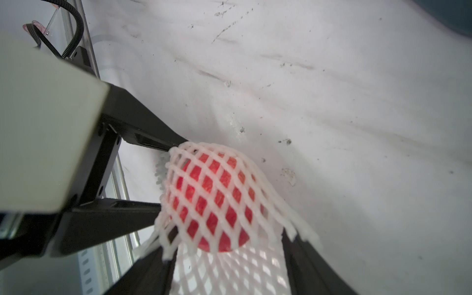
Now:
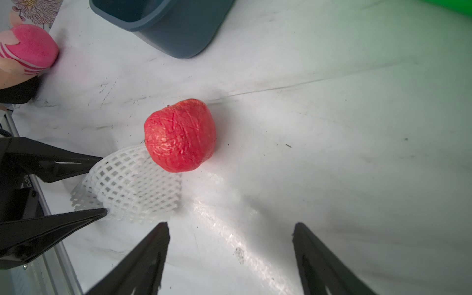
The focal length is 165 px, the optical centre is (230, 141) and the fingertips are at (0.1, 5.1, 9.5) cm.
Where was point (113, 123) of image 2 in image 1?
[231, 79]
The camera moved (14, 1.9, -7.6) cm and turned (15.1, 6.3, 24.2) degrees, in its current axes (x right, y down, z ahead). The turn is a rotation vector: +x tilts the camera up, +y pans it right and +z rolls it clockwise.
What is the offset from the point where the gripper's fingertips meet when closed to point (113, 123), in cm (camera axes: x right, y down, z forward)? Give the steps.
Same point in image 1: (231, 79)
Lens distortion: small
Without the rotation = (231, 79) rotated by (-15.1, -6.3, -24.2) degrees = (198, 132)
Disparity in x = 198 − 113 = 85 px
Pixels from centre = 198 − 230 = -32 px
Depth = (focal length × move right − pixels from centre × move ahead) / disparity = (165 × 14 − (-32) × (-7.6)) / 85 = (2310 − 243.2) / 85 = 2066.8 / 85 = 24.3 cm
Right of the camera ≈ -17.3 cm
Down from the camera ≈ -2.5 cm
Offset = (right, down, depth) − fingertips = (-17.3, -2.5, 24.3) − (0.1, 5.1, 9.5) = (-17.4, -7.6, 14.8) cm
Would closing now pinch that exact spot? no
